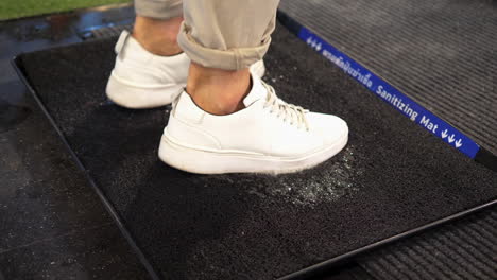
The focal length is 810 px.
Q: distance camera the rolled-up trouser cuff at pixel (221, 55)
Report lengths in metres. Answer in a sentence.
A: Looking through the camera, the rolled-up trouser cuff at pixel (221, 55) is about 1.17 m away.
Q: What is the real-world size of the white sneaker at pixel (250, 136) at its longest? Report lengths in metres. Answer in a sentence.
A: Along its longest axis, the white sneaker at pixel (250, 136) measures 0.29 m.
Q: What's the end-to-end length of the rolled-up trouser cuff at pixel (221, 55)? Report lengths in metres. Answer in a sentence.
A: The span of the rolled-up trouser cuff at pixel (221, 55) along its longest direction is 0.12 m.
